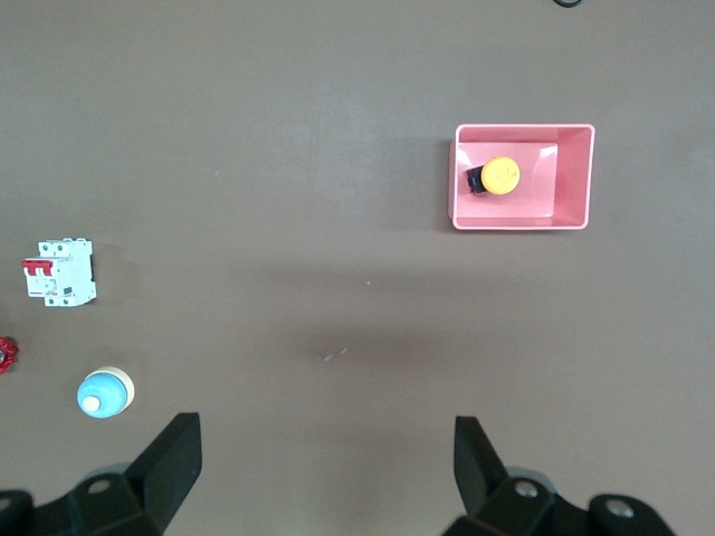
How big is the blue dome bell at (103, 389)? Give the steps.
Real size ≈ 6.3 cm
Edges: (94, 371), (116, 415)
Size in the image = √((116 - 94)² + (415 - 371)²) = 49 px
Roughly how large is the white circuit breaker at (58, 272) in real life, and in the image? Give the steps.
Real size ≈ 7.7 cm
Edges: (55, 240), (62, 306)
Size in the image = √((62 - 55)² + (306 - 240)²) = 66 px
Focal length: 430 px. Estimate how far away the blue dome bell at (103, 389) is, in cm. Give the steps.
Depth = focal length · real size / size in the image = 430 · 6.3 / 49 = 55.3 cm
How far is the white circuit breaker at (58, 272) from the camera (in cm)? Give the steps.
Depth = focal length · real size / size in the image = 430 · 7.7 / 66 = 50.2 cm
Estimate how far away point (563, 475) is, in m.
0.579
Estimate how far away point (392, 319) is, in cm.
54.9
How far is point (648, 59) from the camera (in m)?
0.495
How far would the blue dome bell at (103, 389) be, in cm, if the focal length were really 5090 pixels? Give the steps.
Depth = focal length · real size / size in the image = 5090 · 6.3 / 49 = 654.4 cm
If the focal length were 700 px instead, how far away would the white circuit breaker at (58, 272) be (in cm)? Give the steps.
Depth = focal length · real size / size in the image = 700 · 7.7 / 66 = 81.7 cm
